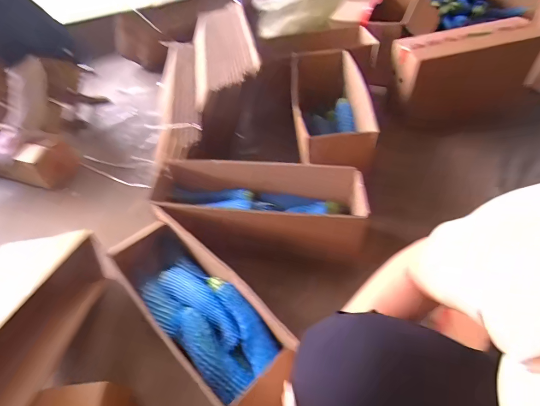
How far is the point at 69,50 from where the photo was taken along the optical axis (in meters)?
1.173

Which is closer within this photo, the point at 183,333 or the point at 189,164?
the point at 183,333

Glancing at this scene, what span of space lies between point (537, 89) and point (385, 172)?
23.03 inches

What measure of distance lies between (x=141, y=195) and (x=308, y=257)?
619 millimetres

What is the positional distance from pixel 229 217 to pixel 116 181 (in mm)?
598

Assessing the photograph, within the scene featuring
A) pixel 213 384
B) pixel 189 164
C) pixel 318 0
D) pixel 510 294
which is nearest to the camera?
pixel 510 294

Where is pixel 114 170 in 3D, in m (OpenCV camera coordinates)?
(-0.576, -0.119, 1.172)

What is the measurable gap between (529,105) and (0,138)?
1.803 m

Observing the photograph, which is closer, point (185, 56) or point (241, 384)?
point (241, 384)

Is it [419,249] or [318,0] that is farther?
[318,0]

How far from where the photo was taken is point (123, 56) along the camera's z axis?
1619 mm

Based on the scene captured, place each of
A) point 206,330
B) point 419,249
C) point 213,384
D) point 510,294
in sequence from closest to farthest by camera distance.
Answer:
point 510,294
point 419,249
point 213,384
point 206,330

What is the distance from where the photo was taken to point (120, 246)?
0.739m

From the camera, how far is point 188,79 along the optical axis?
1.219 m

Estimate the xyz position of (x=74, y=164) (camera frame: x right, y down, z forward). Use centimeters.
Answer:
(-74.9, -14.6, 121.5)

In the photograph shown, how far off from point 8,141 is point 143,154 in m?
0.430

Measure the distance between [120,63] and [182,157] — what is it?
3.427 ft

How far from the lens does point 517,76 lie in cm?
105.3

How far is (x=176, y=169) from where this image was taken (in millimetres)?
901

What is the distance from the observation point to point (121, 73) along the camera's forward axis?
5.094 feet

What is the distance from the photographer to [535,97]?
1.077 meters

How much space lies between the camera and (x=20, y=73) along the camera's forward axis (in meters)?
1.016

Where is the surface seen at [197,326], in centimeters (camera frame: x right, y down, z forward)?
(-14.4, 24.6, 63.3)
